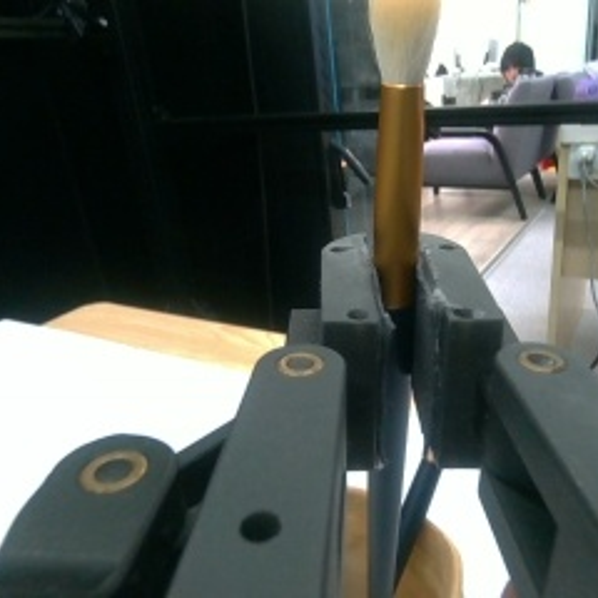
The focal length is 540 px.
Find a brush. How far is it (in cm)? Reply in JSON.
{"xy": [407, 31], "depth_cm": 9.1}
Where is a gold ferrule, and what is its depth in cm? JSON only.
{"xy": [399, 130], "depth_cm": 9.8}
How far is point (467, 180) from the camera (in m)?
3.23
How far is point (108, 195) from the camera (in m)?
1.39
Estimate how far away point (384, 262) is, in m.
0.11
